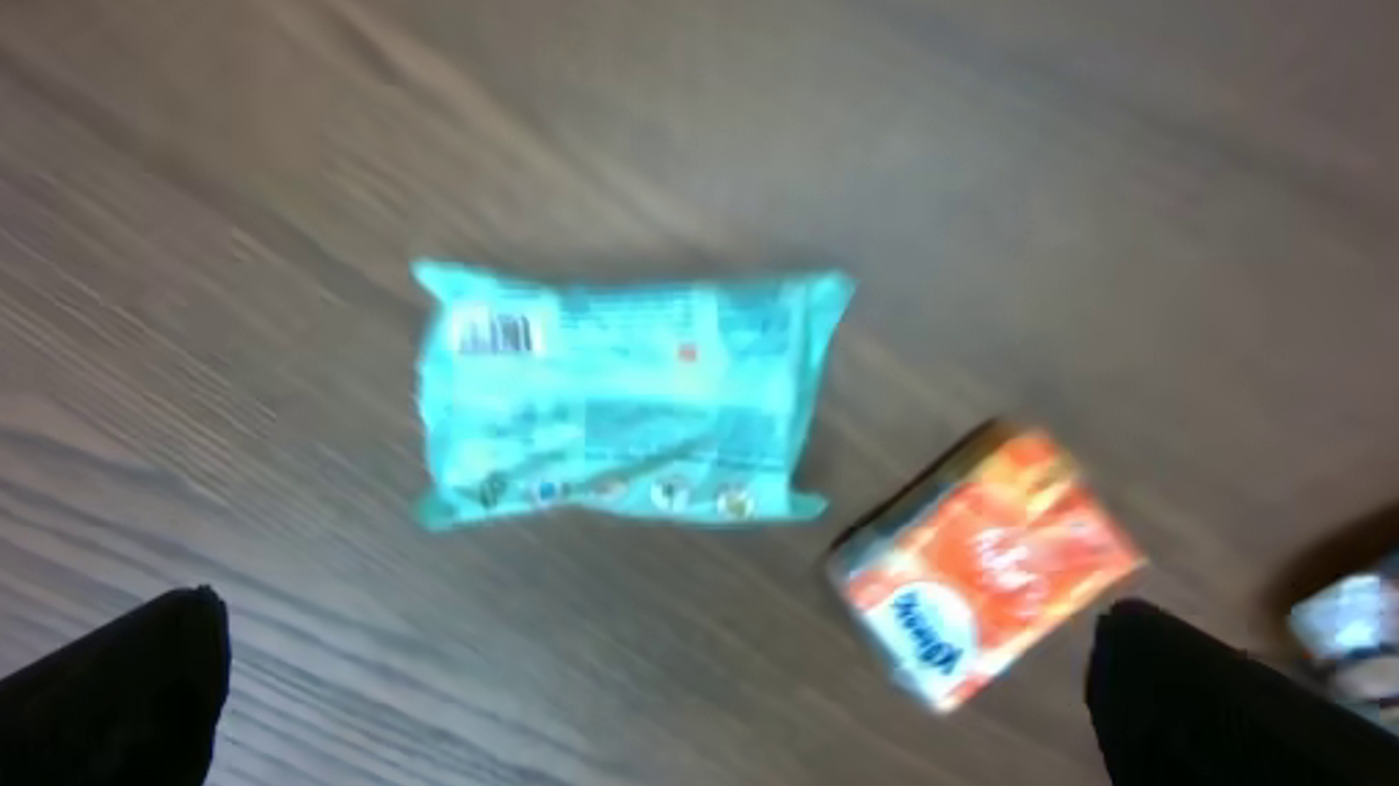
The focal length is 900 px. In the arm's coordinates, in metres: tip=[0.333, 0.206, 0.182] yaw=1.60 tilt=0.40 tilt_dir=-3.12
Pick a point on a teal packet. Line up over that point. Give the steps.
Teal packet: pixel (613, 401)
Where the gripper would land: (666, 417)
Gap right in the image ≈ -0.016 m
Gap up in the image ≈ 0.004 m
Image right, in the arm's axes = (cos(yaw), sin(yaw)) = (cos(1.60), sin(1.60)) = (-0.029, 1.000)
Image up, in the arm's axes = (-sin(yaw), cos(yaw)) = (-1.000, -0.029)
Move = gap right × image right + gap up × image up = -0.016 × (-0.029, 1.000) + 0.004 × (-1.000, -0.029) = (-0.004, -0.016) m
Goal = tip + move = (0.333, 0.206) + (-0.004, -0.016) = (0.329, 0.190) m
Length of the move = √((-0.004)² + (-0.016)²) = 0.016 m
Lined up before moving (within 0.02 m)? 0.016 < 0.02, so yes
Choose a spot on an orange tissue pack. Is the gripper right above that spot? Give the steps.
Orange tissue pack: pixel (989, 552)
Where the gripper would land: (666, 417)
Gap right in the image ≈ 0.095 m
Gap up in the image ≈ -0.039 m
Image right, in the arm's axes = (cos(yaw), sin(yaw)) = (cos(1.60), sin(1.60)) = (-0.029, 1.000)
Image up, in the arm's axes = (-sin(yaw), cos(yaw)) = (-1.000, -0.029)
Move = gap right × image right + gap up × image up = 0.095 × (-0.029, 1.000) + (-0.039) × (-1.000, -0.029) = (0.036, 0.096) m
Goal = tip + move = (0.333, 0.206) + (0.036, 0.096) = (0.369, 0.302) m
Length of the move = √(0.036² + 0.096²) = 0.103 m
Lined up (within 0.02 m)? 0.103 ≥ 0.02, so no
